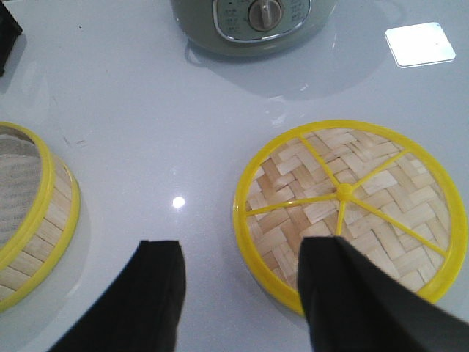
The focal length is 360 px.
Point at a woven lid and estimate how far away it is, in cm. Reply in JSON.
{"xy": [352, 180], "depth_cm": 35.2}
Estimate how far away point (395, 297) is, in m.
0.074
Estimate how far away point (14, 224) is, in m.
0.392
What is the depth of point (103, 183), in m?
0.445
